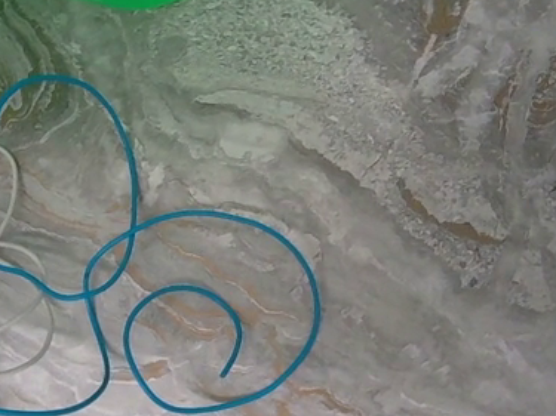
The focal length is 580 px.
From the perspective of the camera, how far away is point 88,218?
21.2 cm

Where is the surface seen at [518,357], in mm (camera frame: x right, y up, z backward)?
(77, -48, -187)

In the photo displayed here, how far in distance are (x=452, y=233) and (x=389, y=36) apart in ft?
0.252

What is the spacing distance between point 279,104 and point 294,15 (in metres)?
0.036

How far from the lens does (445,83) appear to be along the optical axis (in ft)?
0.698

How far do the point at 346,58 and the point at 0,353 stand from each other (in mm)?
166

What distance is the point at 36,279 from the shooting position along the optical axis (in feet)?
0.681

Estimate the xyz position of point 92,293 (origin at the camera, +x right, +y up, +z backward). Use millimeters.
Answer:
(-67, -31, -204)

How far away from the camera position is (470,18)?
0.716ft

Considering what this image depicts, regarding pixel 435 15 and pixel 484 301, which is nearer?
pixel 484 301

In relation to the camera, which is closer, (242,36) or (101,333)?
(101,333)

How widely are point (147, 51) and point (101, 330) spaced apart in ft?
0.357

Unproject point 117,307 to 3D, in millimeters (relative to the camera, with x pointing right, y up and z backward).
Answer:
(-57, -36, -202)

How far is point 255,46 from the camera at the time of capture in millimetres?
223

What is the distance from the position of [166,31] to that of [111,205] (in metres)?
0.072

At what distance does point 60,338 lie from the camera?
0.660 feet

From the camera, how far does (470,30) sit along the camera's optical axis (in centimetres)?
21.7

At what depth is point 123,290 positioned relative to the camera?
204 millimetres

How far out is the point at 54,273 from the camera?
0.681ft

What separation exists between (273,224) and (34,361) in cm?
9.9

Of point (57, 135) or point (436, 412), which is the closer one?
point (436, 412)
